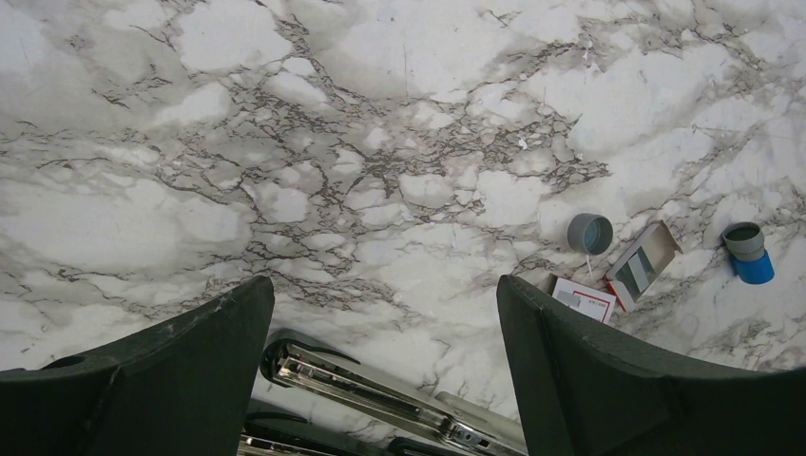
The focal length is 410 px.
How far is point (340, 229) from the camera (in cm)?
26.3
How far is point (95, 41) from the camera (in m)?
0.203
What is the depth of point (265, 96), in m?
0.235
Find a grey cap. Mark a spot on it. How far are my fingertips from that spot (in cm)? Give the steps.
Where the fingertips would meet: at (386, 285), depth ≈ 14.9 cm
Grey cap: at (742, 237), depth ≈ 38.5 cm
Forward = object depth - fingertip depth = 38.5 - 14.9 = 23.6 cm
Right of the fingertips ≈ 32.5 cm
Down from the fingertips ≈ -1.5 cm
Distance = sqrt(forward^2 + right^2 + down^2) = sqrt(23.6^2 + 32.5^2 + (-1.5)^2) = 40.2 cm
